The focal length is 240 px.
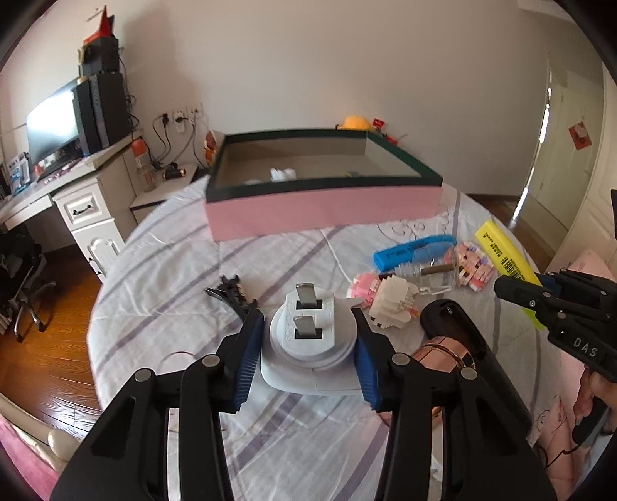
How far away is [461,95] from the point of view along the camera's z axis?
1.20 metres

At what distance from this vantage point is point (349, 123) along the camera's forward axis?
43.50 inches

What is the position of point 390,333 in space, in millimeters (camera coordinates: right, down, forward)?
(65, 59, 161)

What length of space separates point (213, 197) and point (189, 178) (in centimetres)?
99.7

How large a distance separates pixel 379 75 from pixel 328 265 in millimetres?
1441

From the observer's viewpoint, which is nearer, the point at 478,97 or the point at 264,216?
the point at 264,216

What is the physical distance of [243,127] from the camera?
1135mm

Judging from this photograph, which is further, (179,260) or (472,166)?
(472,166)

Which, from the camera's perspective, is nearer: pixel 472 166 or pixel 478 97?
pixel 478 97

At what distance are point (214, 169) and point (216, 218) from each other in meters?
0.08

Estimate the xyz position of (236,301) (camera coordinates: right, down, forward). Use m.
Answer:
(-0.050, 0.036, 0.171)

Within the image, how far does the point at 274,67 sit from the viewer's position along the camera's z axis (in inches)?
37.37

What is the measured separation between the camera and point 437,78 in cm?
110.3

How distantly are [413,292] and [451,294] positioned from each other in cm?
5.7

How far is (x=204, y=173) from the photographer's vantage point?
1.15m

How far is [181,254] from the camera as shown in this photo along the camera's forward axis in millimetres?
222

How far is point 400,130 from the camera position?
1339mm

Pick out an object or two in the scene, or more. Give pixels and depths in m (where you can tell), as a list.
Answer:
- black hair clip [231, 293]: 0.176 m
- white plug adapter [309, 328]: 0.087 m
- blue highlighter [413, 251]: 0.212 m
- glass bottle [432, 274]
- black battery case [451, 320]: 0.158 m
